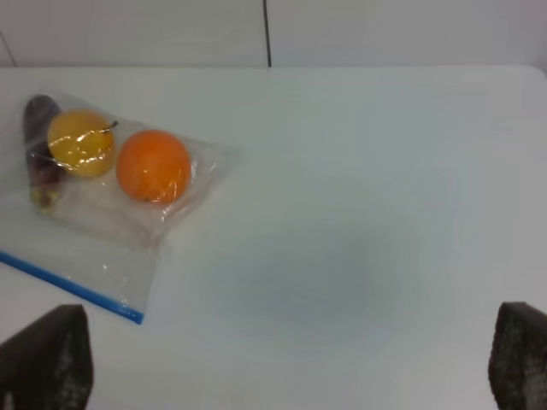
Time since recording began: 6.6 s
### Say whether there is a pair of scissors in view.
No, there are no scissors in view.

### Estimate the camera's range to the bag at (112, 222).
0.54 m

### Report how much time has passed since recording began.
6.6 s

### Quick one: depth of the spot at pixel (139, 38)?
0.66 m

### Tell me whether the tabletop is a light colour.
Yes, it is.

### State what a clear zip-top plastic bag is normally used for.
Storing food or small items

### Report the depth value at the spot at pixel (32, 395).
0.09 m

